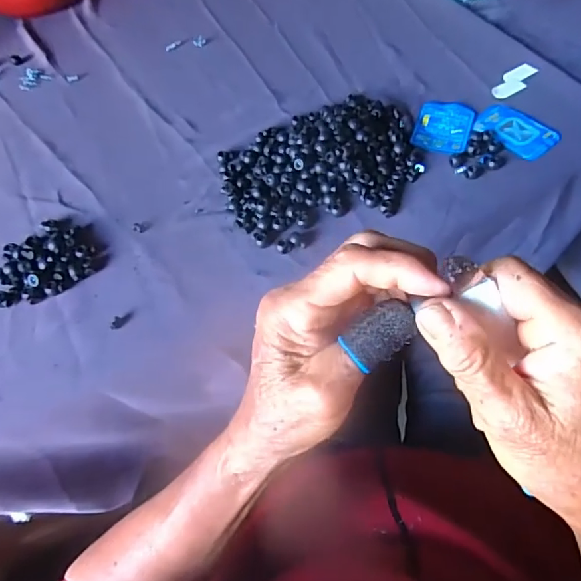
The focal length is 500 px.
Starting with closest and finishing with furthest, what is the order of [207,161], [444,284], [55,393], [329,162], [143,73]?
1. [444,284]
2. [55,393]
3. [329,162]
4. [207,161]
5. [143,73]

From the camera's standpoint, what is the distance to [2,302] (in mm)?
509

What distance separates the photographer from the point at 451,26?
0.75 m

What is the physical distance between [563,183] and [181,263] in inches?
17.66

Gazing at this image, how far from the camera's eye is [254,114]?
0.67 m

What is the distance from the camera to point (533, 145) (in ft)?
1.91

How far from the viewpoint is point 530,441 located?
186 mm

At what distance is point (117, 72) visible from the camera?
756 millimetres

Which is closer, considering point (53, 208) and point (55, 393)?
point (55, 393)

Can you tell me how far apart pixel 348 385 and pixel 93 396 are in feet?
1.09

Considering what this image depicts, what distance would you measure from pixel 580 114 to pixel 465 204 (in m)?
0.22

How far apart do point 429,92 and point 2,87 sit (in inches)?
24.03

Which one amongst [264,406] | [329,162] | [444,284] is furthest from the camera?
[329,162]

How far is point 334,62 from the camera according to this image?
723 millimetres

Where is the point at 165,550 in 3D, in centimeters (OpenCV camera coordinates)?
(-6.7, 14.0, 27.9)

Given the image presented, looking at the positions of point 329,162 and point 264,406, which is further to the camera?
point 329,162

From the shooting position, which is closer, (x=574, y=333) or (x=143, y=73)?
(x=574, y=333)

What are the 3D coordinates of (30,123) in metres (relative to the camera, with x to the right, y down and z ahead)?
(-0.345, -0.223, 0.694)

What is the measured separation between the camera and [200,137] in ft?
2.10

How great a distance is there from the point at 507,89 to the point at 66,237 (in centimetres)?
57.4

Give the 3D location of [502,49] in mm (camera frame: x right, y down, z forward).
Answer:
(307, -348, 702)

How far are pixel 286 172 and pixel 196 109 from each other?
20.7cm

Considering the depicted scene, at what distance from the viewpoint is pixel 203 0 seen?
0.88 meters
